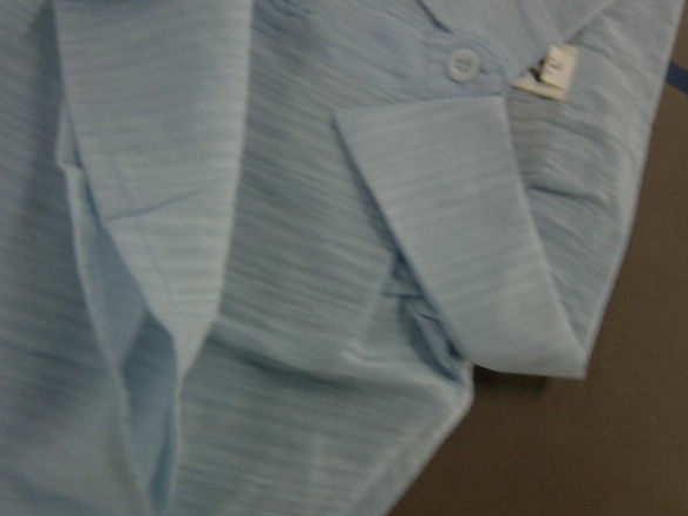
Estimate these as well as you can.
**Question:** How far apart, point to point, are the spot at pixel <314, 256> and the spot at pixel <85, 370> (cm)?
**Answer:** About 7.6 cm.

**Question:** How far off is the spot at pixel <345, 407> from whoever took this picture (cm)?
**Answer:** Somewhere near 17.3 cm.

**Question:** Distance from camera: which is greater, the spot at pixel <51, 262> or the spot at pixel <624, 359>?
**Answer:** The spot at pixel <624, 359> is more distant.

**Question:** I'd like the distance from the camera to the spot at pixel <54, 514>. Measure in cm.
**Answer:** 15.0 cm from the camera.

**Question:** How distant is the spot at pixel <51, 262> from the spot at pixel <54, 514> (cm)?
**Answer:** Best guess: 7.0 cm.

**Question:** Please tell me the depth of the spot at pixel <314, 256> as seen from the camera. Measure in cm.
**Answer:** The depth is 17.8 cm.

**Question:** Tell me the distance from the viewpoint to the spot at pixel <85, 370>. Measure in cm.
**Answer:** Estimated at 15.7 cm.

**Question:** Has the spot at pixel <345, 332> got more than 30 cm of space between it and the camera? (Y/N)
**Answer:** N

